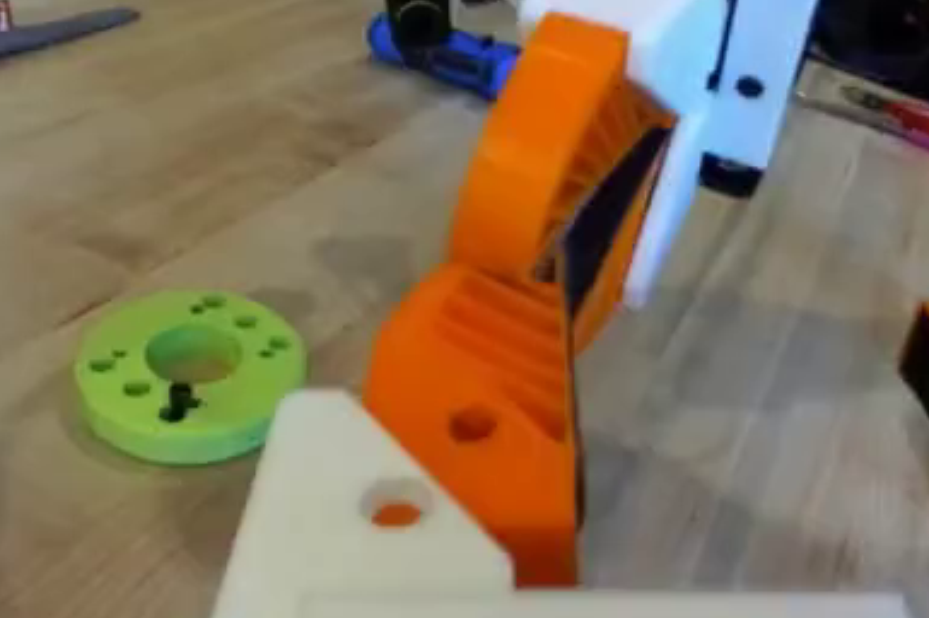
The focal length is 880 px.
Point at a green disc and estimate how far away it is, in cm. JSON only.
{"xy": [196, 336], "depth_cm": 37.2}
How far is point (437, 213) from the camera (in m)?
0.520
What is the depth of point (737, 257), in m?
0.554
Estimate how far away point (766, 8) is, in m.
0.221
